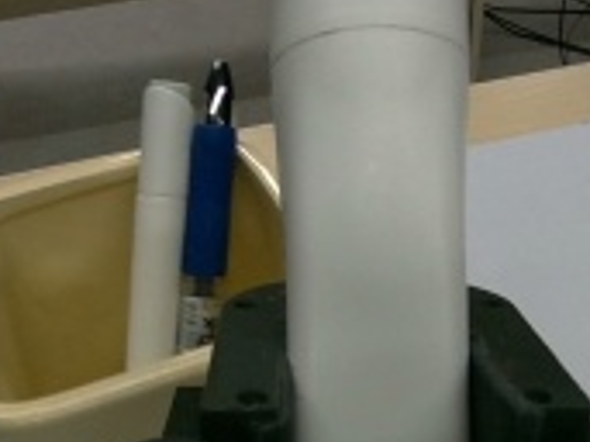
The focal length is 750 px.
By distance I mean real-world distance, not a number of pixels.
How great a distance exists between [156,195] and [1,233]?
0.138ft

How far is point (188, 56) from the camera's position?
82.59 inches

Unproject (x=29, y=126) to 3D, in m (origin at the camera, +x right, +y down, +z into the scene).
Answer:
(-0.649, -0.228, 1.861)

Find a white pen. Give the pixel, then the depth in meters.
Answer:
[156,226], 0.187 meters

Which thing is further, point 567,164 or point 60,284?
point 567,164

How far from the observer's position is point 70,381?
8.85 inches

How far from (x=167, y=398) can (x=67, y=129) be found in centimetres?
178.3

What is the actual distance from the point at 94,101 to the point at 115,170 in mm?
1816

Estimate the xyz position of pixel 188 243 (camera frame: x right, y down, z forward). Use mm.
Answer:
(-27, 6, 190)

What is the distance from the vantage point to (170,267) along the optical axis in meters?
0.188

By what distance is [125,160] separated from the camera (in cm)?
20.0

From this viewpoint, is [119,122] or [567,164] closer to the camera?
[567,164]

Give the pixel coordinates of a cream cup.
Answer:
[36,381]

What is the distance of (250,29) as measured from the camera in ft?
7.281

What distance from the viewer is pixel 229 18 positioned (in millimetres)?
2289

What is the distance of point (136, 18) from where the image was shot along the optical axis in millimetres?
2337

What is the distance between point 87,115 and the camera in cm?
188.2

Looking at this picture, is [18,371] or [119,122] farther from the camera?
[119,122]

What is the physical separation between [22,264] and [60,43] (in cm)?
219.2
